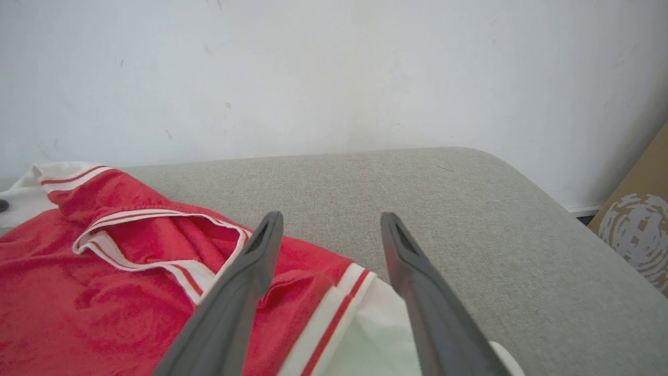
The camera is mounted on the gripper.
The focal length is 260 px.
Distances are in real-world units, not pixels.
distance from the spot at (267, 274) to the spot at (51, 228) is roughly 238 mm
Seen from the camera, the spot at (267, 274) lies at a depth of 85 mm.
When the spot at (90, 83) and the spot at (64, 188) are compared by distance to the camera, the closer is the spot at (64, 188).
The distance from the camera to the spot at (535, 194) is 303 mm.
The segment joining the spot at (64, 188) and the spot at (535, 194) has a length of 491 mm.
